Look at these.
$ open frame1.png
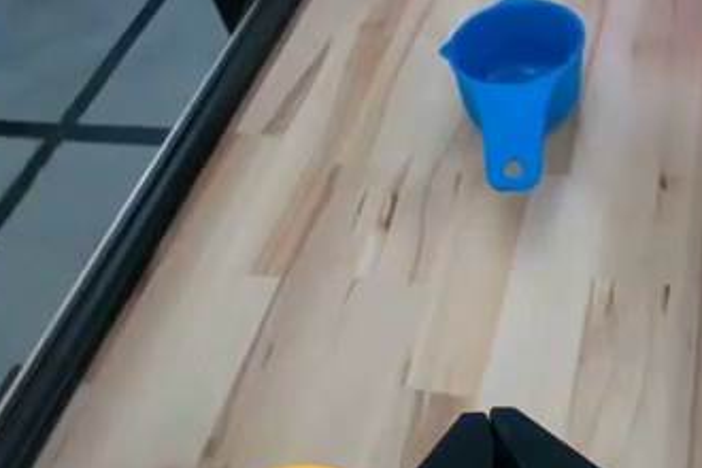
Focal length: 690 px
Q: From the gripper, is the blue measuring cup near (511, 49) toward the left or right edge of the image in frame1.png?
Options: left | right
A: right
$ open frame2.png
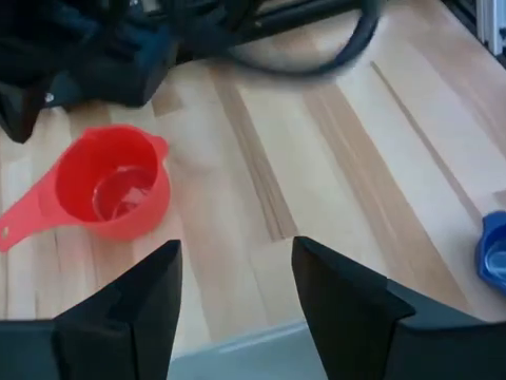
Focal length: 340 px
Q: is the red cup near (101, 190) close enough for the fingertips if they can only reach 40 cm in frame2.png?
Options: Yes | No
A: Yes
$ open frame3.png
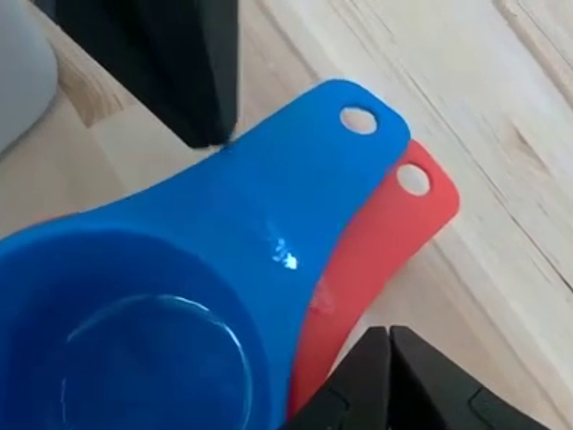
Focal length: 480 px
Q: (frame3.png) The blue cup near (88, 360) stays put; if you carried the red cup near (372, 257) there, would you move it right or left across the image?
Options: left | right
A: left
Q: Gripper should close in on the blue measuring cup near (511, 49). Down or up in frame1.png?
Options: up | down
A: up
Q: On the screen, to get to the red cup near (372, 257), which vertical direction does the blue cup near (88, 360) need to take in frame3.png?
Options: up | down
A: up
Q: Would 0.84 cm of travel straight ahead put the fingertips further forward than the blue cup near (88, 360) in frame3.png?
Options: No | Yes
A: No
